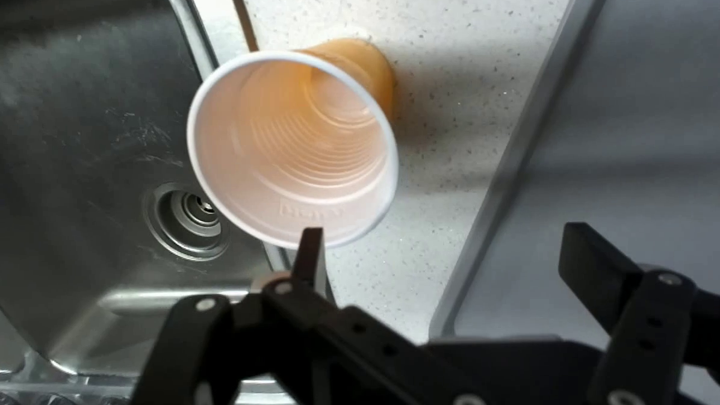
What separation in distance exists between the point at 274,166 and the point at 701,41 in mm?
237

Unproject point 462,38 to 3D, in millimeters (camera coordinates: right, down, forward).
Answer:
(60, -96, 256)

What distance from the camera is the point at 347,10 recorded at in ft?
0.85

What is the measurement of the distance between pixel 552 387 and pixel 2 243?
0.64 metres

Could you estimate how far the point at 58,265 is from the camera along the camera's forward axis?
58.6 cm

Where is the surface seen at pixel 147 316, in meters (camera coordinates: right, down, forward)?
(-0.288, 0.154, 0.599)

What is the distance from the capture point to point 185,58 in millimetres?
432

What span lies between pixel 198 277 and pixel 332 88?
401 mm

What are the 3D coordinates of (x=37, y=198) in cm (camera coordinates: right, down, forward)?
(-41.2, -0.5, 56.2)

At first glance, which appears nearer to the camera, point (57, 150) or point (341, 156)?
point (341, 156)

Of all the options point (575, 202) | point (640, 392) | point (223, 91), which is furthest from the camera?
point (575, 202)

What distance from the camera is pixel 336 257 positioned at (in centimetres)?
36.0

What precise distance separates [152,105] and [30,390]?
0.42 metres

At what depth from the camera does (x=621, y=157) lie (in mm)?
271

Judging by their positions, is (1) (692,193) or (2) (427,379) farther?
(1) (692,193)

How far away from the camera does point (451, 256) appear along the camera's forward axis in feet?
1.11

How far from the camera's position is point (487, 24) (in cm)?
24.9

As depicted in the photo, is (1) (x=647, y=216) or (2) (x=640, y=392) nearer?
(2) (x=640, y=392)

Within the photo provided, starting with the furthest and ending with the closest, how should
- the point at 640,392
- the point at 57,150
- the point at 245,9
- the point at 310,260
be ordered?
the point at 57,150, the point at 245,9, the point at 310,260, the point at 640,392

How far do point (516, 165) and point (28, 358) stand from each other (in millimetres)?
640

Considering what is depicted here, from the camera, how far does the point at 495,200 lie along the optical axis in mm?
291

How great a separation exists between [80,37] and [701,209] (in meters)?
0.56

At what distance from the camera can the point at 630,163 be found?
0.27 meters
